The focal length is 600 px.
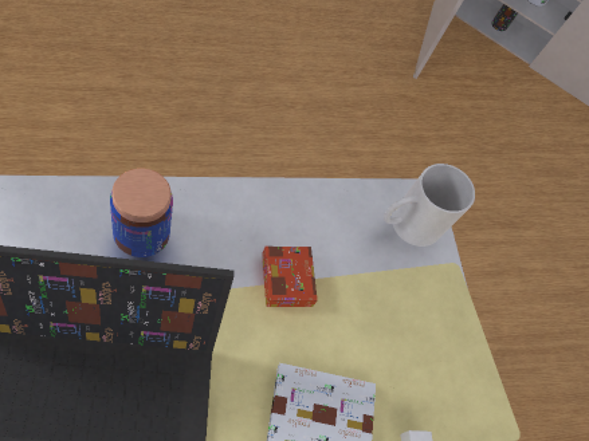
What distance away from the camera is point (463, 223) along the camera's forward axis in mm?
1980

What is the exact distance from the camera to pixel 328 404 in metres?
0.80

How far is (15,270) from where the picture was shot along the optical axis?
0.62 metres

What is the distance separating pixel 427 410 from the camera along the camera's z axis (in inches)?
33.00

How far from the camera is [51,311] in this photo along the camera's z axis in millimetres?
690

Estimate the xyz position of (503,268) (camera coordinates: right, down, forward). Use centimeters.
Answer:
(64.5, 15.6, 193.0)

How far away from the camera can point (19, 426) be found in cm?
69.0

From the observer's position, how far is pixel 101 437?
70.7 cm

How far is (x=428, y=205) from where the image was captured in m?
0.88

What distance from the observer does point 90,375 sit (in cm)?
73.9
